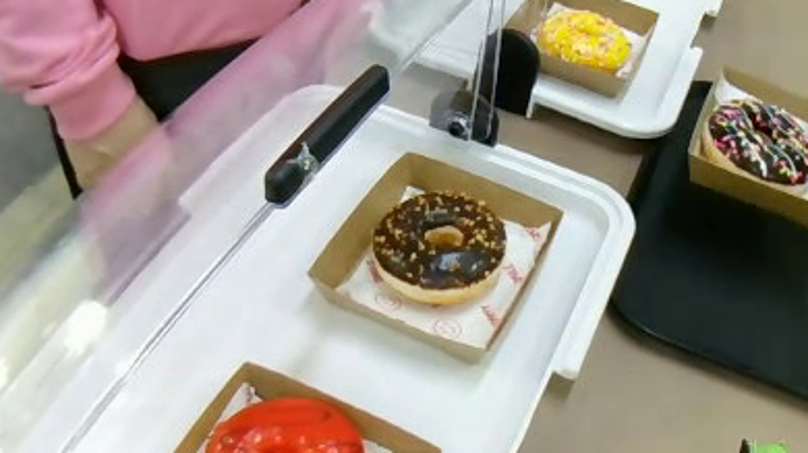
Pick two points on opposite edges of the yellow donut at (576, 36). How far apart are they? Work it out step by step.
Actual size ≈ 9.0 cm
Opposite edges: (542, 28), (631, 49)
Size in pixels = √((631 − 542)² + (49 − 28)²) = 91 px
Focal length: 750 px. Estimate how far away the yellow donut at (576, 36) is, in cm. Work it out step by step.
Distance from the camera = focal length × actual size ÷ size in pixels = 750 × 9.0 ÷ 91 = 74.2 cm
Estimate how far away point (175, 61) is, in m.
0.549
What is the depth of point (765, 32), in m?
0.839
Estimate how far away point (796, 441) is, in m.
0.471
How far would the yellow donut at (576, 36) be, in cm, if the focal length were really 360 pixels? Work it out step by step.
Distance from the camera = focal length × actual size ÷ size in pixels = 360 × 9.0 ÷ 91 = 35.6 cm
